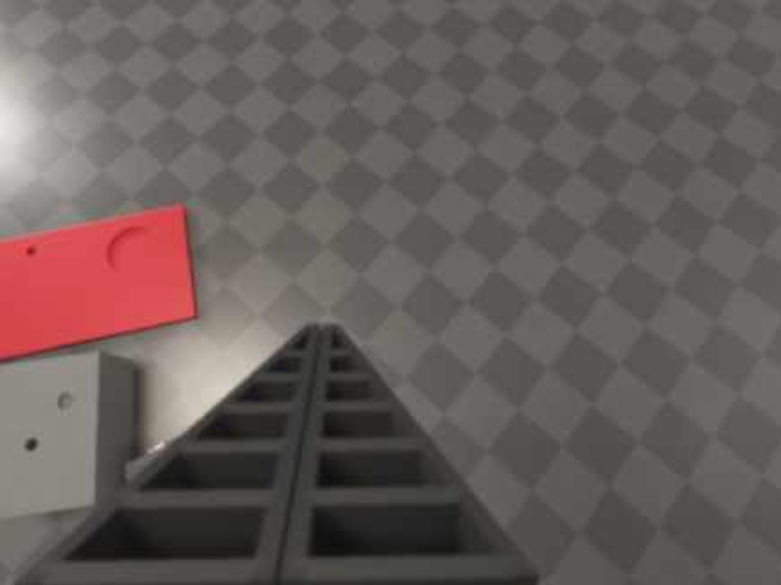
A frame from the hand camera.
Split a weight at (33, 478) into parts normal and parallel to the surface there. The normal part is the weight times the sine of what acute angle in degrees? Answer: 90
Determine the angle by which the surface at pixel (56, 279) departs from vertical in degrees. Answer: 90
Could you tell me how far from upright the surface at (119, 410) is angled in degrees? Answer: 0
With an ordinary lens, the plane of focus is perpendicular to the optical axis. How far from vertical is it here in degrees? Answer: 75
